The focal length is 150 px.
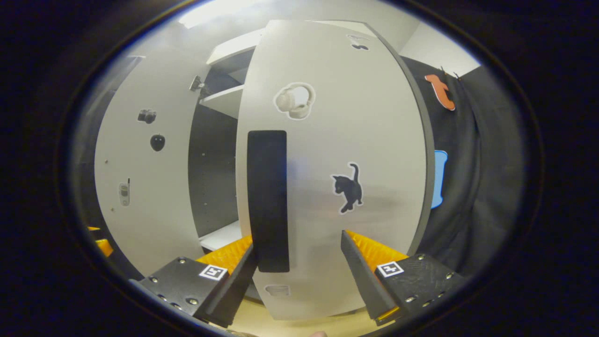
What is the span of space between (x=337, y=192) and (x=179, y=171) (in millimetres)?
338

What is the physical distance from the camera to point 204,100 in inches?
12.35

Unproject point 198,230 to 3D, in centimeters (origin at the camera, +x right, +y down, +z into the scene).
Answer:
(-27.8, 18.3, 31.2)

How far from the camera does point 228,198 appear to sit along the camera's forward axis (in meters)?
0.466

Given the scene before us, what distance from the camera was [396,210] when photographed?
15.8cm

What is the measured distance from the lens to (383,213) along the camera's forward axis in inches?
6.28

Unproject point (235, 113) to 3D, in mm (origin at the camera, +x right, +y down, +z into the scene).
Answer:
(-223, -232, 448)

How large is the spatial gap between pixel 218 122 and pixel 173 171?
0.799 feet

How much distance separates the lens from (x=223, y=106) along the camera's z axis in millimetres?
372

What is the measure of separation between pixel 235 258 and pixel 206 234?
35.7 centimetres

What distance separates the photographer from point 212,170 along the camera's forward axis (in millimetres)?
394

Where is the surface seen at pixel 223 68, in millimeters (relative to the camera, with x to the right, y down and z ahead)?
(-255, -392, 330)

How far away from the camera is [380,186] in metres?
0.160

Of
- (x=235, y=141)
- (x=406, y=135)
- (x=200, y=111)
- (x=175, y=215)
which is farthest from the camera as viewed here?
(x=235, y=141)

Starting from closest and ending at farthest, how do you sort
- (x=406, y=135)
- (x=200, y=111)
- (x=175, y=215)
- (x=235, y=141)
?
(x=406, y=135) → (x=175, y=215) → (x=200, y=111) → (x=235, y=141)

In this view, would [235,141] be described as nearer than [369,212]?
No

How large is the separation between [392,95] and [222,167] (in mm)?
489

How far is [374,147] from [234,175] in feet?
1.572

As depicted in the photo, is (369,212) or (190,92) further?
(190,92)

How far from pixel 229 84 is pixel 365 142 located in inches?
20.61

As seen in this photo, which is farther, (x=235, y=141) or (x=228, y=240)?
(x=235, y=141)

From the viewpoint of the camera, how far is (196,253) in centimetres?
27.5

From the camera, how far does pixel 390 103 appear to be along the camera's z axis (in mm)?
156
